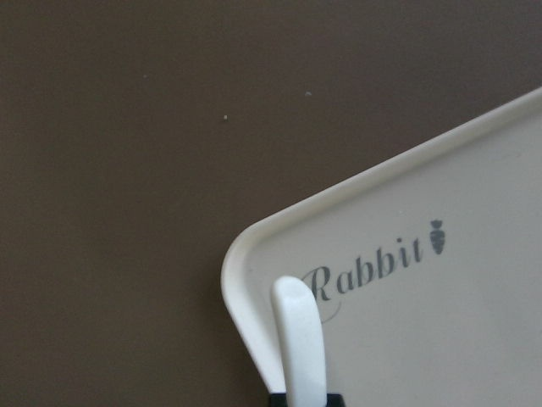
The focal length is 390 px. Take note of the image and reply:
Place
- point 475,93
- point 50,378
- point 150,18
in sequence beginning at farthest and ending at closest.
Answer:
point 50,378, point 150,18, point 475,93

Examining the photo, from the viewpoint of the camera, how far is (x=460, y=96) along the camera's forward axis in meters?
0.19

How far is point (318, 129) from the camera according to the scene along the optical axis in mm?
204

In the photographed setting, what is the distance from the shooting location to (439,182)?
19.2 centimetres

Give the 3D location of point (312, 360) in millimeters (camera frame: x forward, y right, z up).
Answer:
(131, 14, -53)

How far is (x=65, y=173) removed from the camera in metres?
0.23

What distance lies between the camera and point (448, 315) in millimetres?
194

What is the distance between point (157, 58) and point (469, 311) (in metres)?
0.21

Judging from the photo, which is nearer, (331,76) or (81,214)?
(331,76)

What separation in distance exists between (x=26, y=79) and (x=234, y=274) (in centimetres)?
17.1

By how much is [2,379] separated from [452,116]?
0.31 meters

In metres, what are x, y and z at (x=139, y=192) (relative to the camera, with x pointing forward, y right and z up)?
(0.224, -0.076, 0.006)

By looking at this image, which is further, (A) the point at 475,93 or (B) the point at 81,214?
(B) the point at 81,214

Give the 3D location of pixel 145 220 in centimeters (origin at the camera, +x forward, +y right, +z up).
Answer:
(22.4, -7.3, -1.0)

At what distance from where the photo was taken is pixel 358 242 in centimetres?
20.1

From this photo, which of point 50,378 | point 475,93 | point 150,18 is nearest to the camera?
point 475,93

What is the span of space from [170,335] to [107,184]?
0.310 ft

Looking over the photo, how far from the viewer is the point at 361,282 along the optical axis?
0.660 feet

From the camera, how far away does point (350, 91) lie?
200 millimetres

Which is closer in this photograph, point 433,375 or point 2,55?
point 433,375

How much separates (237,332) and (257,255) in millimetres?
46

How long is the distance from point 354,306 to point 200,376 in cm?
9.7

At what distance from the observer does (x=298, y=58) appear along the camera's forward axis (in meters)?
0.20
